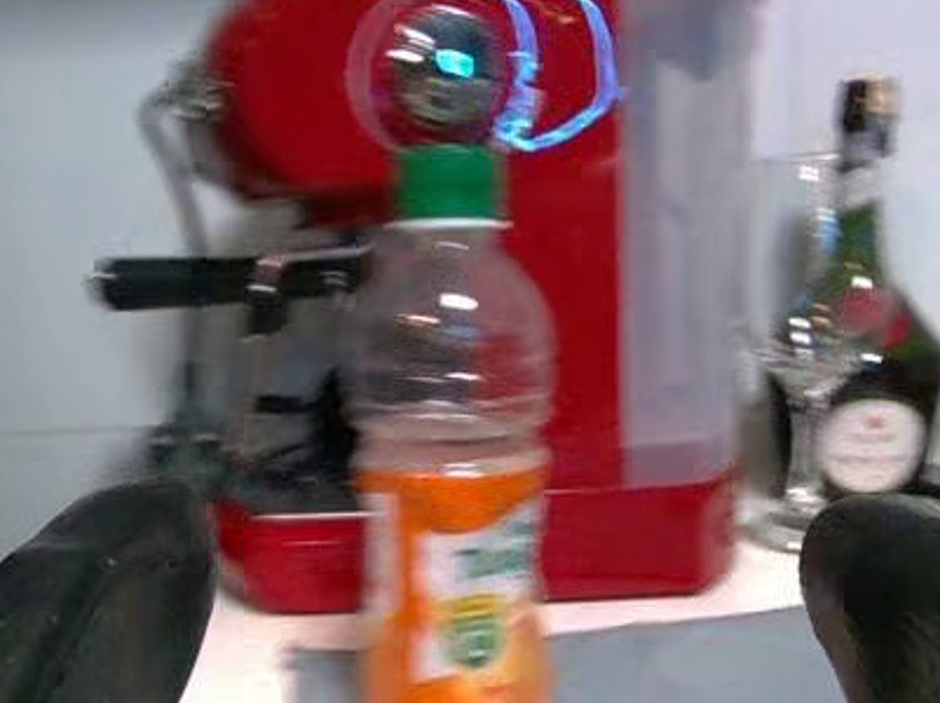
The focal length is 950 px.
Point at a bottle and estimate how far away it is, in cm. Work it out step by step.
Location: (448, 343)
Opposite edges: (355, 466), (545, 466)
Size in pixels = 545 − 355 = 190 px
True size ≈ 5.5 cm
Distance = focal length × true size ÷ size in pixels = 950 × 5.5 ÷ 190 = 27.5 cm
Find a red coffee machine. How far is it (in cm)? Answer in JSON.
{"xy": [601, 62], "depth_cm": 38.1}
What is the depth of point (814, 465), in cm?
52.0
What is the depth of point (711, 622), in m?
0.39
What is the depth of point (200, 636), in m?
0.10
